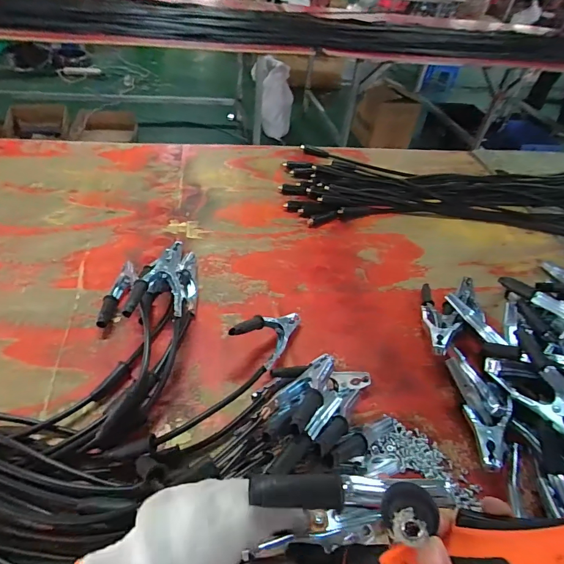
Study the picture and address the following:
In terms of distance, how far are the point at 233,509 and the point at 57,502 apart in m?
0.281

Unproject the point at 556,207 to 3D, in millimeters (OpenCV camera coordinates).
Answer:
(730, -199, 1027)

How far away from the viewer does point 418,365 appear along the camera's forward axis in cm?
62.6

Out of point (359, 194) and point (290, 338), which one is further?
point (359, 194)

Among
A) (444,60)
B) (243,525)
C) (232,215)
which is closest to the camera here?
(243,525)

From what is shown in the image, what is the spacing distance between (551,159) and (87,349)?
131.1 centimetres

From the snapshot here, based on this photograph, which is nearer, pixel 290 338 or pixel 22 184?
pixel 290 338

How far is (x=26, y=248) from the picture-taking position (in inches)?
29.38

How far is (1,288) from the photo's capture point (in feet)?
2.178

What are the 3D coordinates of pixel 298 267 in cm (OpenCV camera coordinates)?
(3.2, -3.0, 77.0)

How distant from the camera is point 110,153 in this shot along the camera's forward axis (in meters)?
1.049

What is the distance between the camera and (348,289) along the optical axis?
74.4 centimetres

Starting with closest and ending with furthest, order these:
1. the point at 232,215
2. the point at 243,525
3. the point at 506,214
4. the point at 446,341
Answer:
the point at 243,525
the point at 446,341
the point at 232,215
the point at 506,214

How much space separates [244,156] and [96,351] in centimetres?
74.8

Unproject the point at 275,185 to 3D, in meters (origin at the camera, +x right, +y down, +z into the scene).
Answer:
(-0.017, -0.253, 1.017)

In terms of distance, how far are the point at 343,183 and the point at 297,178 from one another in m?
0.136

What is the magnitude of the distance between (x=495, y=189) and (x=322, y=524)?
104.5cm

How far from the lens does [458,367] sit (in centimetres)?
56.8

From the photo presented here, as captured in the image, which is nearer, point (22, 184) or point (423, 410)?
point (423, 410)

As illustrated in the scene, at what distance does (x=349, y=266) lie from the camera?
81.2 centimetres

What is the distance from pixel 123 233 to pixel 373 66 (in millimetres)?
2163

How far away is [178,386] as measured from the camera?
57.0cm

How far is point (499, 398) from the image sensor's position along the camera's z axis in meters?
0.532
